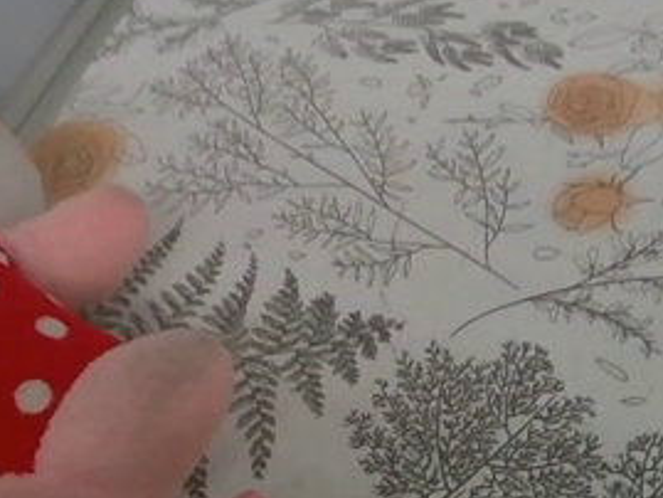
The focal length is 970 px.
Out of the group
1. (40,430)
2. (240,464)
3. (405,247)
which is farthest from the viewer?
(405,247)

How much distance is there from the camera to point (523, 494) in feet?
0.768

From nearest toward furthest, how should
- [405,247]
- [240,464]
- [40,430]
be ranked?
[40,430], [240,464], [405,247]

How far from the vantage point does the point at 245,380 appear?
26.9cm

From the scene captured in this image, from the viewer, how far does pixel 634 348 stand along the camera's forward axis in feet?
0.814

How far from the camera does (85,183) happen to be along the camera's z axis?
329mm

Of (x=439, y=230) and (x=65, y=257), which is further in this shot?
(x=439, y=230)

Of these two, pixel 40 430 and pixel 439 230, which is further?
pixel 439 230

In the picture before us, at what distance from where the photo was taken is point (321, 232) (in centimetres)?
29.4

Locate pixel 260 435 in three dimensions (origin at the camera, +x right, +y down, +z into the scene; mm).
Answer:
(-18, 47, 259)

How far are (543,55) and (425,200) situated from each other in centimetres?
6.9

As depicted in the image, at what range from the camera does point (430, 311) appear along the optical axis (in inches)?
10.57

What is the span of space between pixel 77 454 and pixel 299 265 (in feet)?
0.318

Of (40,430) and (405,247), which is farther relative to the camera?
(405,247)

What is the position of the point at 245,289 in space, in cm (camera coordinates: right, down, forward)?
(-2.5, 1.1, 28.7)

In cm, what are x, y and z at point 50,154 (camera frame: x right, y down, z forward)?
(-9.8, -3.4, 34.2)

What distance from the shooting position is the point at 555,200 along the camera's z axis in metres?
0.280

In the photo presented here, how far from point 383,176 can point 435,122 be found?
0.087ft

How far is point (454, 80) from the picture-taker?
319mm

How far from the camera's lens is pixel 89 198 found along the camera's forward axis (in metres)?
0.274

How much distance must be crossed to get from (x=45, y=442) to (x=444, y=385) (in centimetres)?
9.9

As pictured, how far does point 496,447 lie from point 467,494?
0.013 metres

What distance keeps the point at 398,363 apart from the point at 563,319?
0.045 metres
